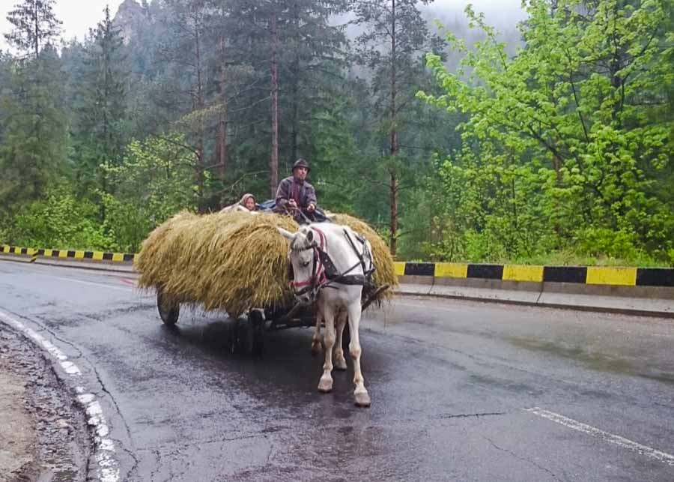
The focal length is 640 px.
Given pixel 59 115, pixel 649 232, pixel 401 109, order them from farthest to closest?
pixel 59 115 > pixel 401 109 > pixel 649 232

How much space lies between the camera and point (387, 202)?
123 feet

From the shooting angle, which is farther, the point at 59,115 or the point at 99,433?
the point at 59,115

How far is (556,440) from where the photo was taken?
16.4ft

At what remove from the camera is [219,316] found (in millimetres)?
11766

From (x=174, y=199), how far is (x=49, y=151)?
22061 millimetres

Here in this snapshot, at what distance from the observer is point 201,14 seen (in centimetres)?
3419

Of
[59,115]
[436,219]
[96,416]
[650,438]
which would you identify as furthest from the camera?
[59,115]

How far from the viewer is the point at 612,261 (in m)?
12.8

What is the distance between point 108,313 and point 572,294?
29.3ft

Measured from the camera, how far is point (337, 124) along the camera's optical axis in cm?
3070

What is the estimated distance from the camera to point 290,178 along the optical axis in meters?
9.60

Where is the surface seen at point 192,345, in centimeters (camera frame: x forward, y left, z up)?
(923, 209, -151)

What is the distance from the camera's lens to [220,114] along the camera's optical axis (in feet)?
90.2

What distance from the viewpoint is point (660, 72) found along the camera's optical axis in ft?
48.9

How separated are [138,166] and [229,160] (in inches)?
185

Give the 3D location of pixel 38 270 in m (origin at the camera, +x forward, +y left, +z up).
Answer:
(25.80, 12.07, -1.21)

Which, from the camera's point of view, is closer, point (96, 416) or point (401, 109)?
point (96, 416)

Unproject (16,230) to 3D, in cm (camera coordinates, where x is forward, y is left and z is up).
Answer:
(4416, 2217, 73)

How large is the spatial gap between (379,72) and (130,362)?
23225 millimetres

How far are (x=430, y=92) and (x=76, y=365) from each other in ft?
73.0

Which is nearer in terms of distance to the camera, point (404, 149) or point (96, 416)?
point (96, 416)

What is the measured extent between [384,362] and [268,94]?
23.2 metres
